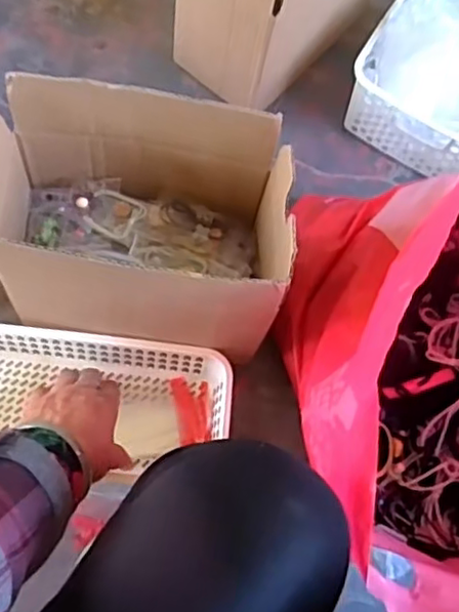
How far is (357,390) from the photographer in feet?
1.413

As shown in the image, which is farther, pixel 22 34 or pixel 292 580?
pixel 22 34

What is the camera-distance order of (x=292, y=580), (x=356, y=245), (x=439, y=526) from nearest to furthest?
(x=292, y=580)
(x=439, y=526)
(x=356, y=245)

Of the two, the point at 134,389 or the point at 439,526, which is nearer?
the point at 439,526

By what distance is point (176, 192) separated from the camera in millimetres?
610

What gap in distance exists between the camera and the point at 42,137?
0.553m

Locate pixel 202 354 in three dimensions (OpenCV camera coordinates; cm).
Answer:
(-2.7, 4.5, 62.0)

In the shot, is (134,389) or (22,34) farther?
(22,34)

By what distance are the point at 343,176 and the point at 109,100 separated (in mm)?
335

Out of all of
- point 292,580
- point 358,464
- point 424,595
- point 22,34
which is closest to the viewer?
point 292,580

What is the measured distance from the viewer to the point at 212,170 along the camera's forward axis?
0.578 metres

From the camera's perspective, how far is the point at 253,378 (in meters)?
0.668

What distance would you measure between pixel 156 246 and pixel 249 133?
0.446ft

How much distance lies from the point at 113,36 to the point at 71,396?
0.486m

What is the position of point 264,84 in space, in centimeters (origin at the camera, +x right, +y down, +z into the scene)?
(3.8, -24.6, 72.6)

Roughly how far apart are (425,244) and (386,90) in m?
0.367

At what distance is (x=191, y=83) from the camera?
788mm

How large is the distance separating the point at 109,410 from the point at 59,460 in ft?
0.264

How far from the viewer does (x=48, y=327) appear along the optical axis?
2.001ft

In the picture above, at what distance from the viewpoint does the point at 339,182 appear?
757 millimetres

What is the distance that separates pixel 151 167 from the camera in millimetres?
590

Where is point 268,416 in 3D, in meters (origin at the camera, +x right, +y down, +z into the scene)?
(0.038, 0.109, 0.659)

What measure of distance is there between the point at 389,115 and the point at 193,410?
0.382m
